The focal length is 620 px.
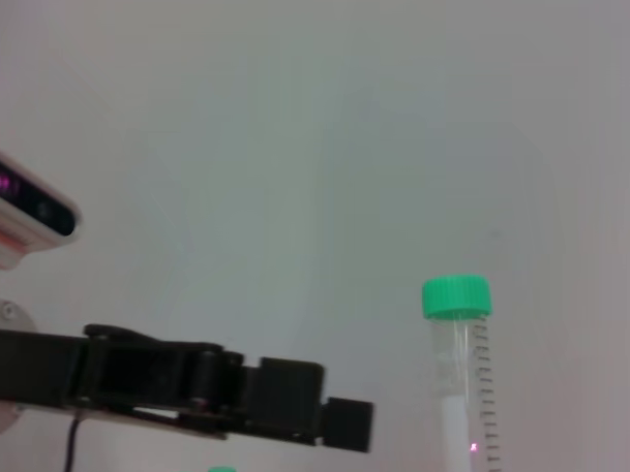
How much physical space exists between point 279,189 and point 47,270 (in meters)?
0.40

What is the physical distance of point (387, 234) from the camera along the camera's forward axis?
0.55 meters

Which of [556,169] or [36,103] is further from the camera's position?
[36,103]

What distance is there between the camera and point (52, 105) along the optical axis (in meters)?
0.81

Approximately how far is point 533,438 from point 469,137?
23.6cm

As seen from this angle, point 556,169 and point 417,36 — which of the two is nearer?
point 556,169

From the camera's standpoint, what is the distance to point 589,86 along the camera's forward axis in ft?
1.50

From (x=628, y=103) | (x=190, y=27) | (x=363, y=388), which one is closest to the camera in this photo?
(x=628, y=103)

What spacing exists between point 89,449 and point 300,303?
33.9cm

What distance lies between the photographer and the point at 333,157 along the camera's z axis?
60.7 cm

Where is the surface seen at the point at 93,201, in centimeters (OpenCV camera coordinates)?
(-28.6, -4.4, 81.8)

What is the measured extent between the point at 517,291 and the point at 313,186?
0.23 m

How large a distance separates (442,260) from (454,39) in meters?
0.19

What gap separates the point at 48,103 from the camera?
806 millimetres

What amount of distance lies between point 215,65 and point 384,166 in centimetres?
25.9

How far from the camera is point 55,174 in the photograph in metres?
0.86

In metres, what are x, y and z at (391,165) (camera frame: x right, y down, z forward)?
(0.069, -0.063, 0.561)

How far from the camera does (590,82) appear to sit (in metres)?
0.46

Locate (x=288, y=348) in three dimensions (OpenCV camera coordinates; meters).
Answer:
(-0.026, 0.109, 0.605)

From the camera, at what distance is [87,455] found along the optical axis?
743mm

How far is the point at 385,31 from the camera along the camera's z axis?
592 millimetres

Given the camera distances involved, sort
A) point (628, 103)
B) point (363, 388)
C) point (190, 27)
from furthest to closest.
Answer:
1. point (190, 27)
2. point (363, 388)
3. point (628, 103)

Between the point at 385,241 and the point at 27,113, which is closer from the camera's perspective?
the point at 385,241
